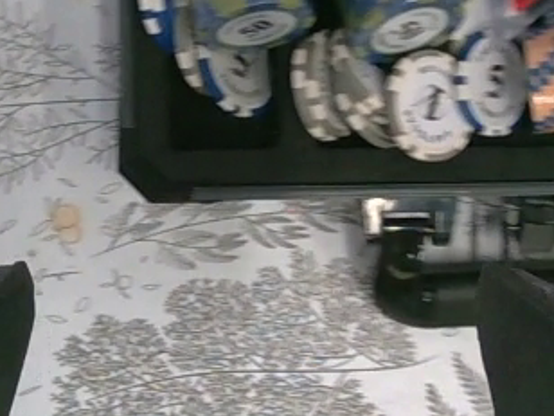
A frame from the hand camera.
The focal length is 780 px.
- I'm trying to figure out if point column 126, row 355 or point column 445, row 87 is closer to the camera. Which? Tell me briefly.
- Pretty sure it's point column 445, row 87.
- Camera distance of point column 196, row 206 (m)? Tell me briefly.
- That's 0.327 meters.
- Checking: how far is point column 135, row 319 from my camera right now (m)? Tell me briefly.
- 0.326 meters or so.
